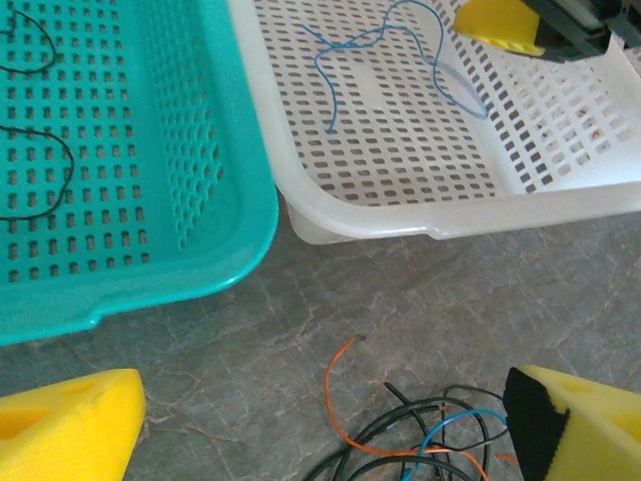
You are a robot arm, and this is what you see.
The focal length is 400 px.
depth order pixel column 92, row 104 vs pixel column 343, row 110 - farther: Pixel column 343, row 110
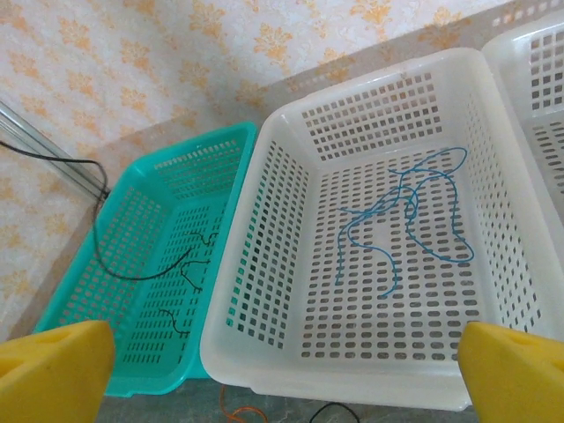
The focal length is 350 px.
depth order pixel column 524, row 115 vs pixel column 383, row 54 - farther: Pixel column 383, row 54
